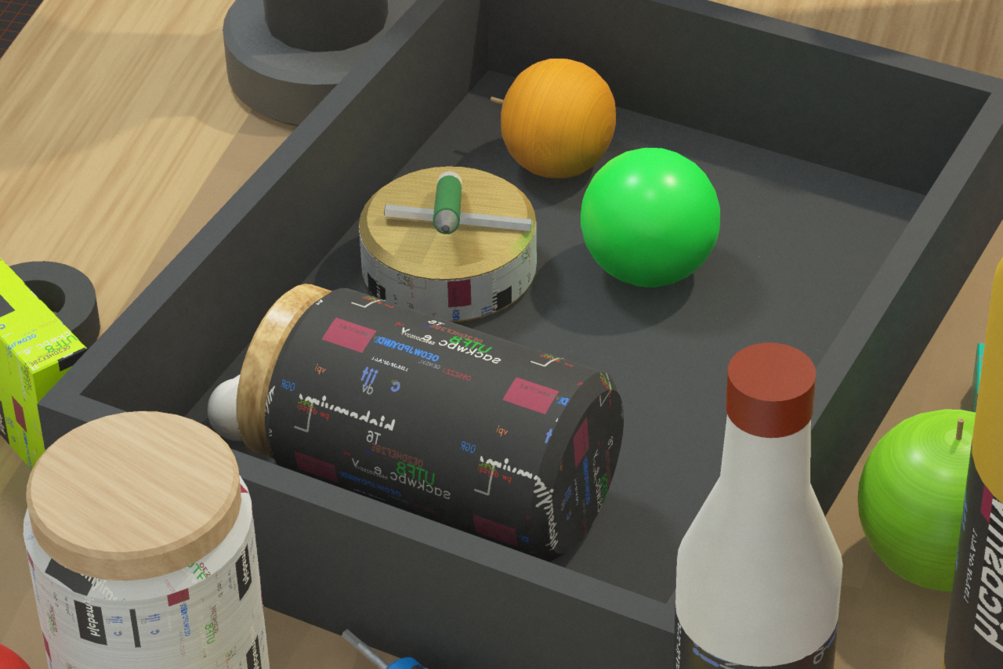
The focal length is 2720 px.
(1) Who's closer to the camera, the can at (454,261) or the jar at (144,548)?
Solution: the jar
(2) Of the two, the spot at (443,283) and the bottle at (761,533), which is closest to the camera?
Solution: the bottle at (761,533)
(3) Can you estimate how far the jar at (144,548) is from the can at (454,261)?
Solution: 0.32 m
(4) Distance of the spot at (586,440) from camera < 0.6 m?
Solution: nope
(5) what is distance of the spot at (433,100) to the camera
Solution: 1.40 m
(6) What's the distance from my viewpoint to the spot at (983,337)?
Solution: 1.29 m
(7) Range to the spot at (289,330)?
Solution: 1.18 m
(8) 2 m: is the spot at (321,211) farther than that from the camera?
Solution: nope
